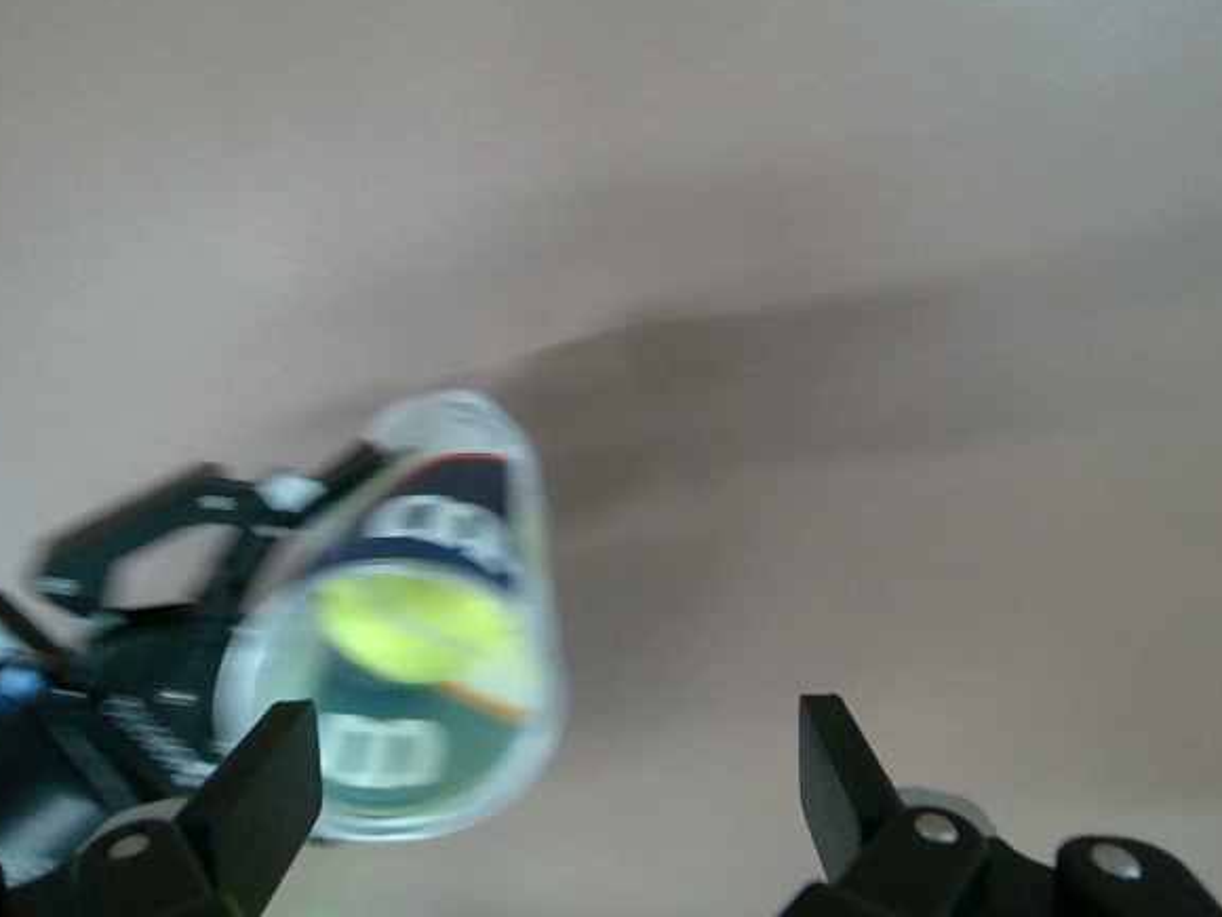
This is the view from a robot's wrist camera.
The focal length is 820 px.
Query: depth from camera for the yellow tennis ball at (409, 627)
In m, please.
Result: 0.237 metres
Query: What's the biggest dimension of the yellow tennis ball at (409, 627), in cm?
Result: 5.8 centimetres
